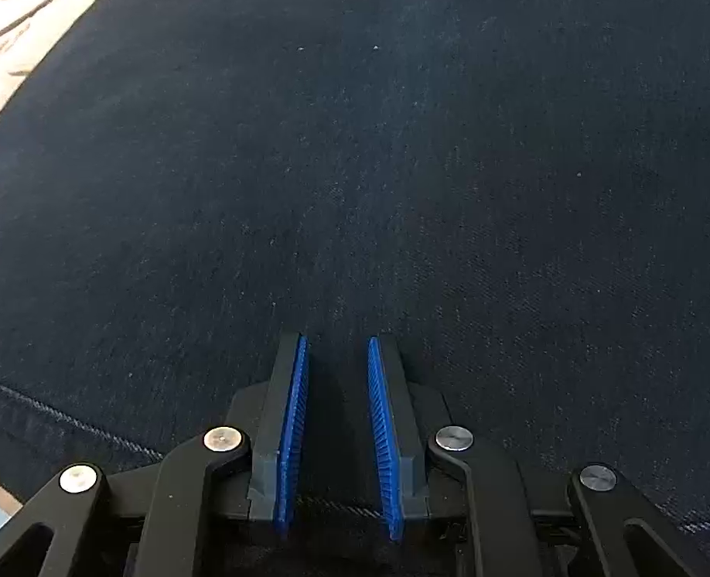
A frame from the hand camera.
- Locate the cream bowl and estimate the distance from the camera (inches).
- Not in the image
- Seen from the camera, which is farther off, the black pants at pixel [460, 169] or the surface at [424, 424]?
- The black pants at pixel [460, 169]
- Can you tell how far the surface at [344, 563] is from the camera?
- 3.8 inches
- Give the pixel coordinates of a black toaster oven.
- Not in this picture
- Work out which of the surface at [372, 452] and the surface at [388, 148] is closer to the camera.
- The surface at [372, 452]
